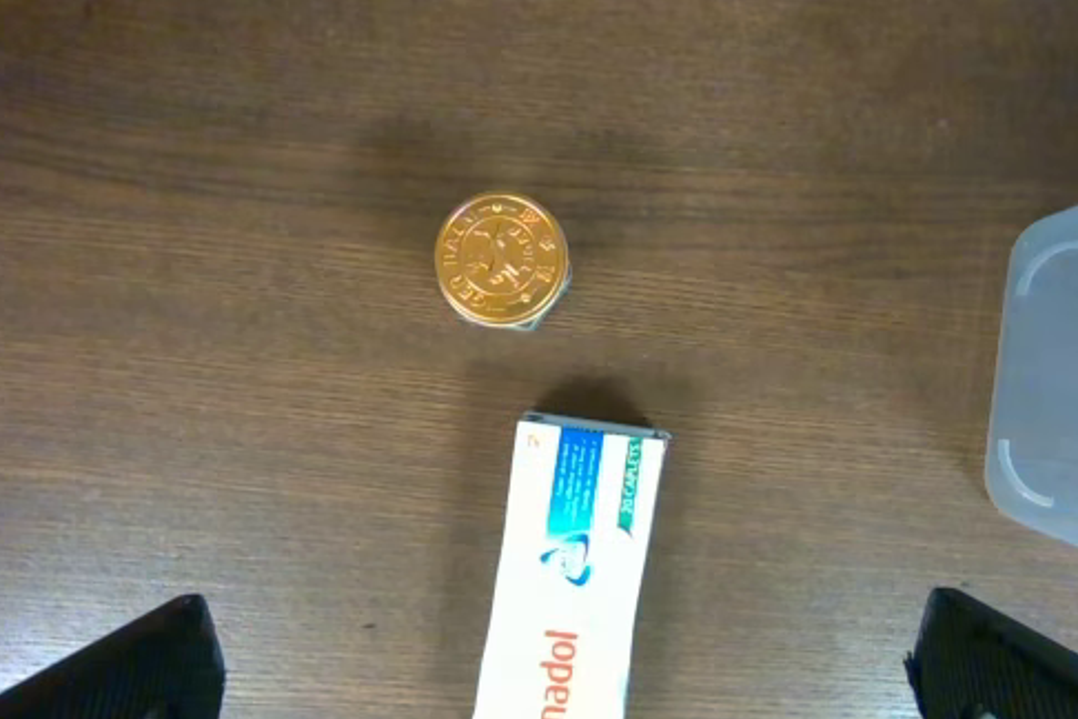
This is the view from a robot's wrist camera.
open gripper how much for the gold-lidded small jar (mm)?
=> 40
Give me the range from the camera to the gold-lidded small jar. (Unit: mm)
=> 213
